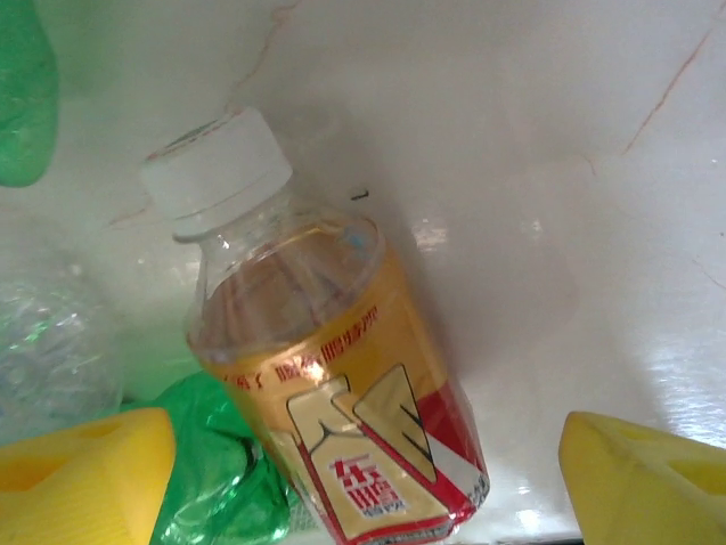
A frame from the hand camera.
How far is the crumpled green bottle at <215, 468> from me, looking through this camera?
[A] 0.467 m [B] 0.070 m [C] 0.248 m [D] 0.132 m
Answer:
D
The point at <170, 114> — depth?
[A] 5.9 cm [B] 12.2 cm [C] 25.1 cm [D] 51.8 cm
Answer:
B
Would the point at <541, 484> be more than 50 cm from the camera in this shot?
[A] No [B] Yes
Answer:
A
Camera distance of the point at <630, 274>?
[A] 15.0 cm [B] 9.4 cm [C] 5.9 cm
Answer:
A
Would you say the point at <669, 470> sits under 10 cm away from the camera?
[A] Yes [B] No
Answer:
A
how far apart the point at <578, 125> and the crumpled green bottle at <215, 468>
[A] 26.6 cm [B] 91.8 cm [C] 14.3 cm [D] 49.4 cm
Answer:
C
